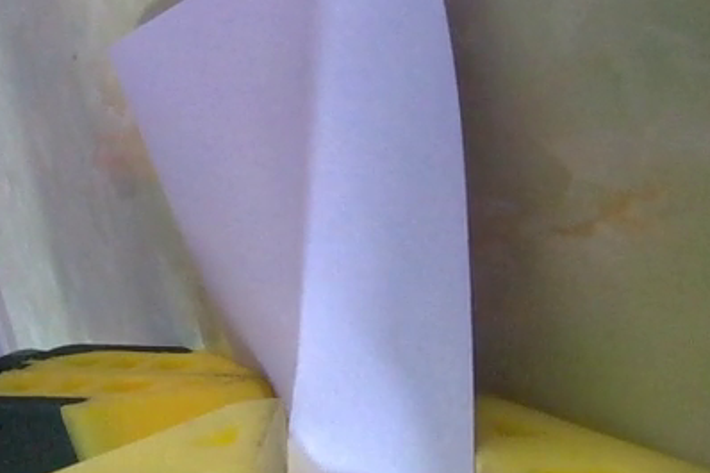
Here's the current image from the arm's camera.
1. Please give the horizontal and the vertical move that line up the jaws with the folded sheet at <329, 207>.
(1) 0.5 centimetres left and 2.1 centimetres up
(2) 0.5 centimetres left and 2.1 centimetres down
(1) 0.5 centimetres left and 2.1 centimetres up
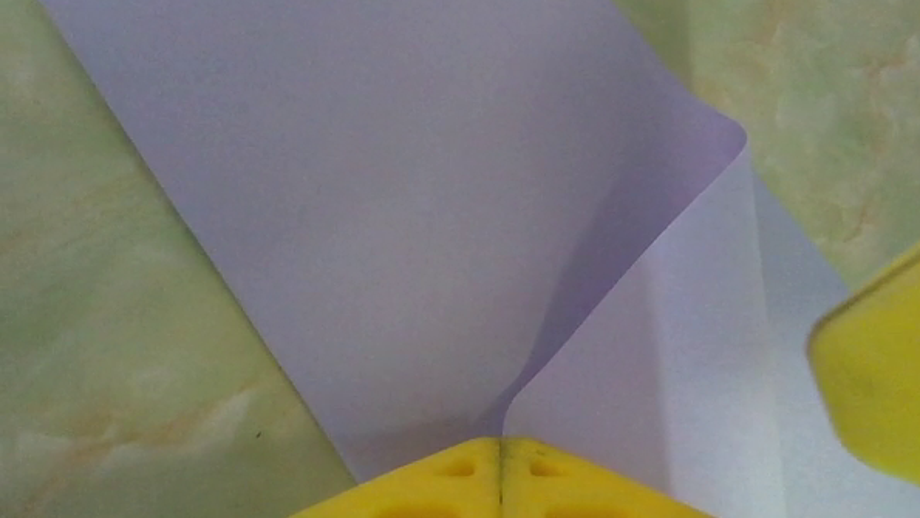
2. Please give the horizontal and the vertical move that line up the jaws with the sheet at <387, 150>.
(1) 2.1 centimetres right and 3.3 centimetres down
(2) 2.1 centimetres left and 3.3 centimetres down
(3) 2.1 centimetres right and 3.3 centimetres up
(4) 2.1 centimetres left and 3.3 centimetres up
(4) 2.1 centimetres left and 3.3 centimetres up
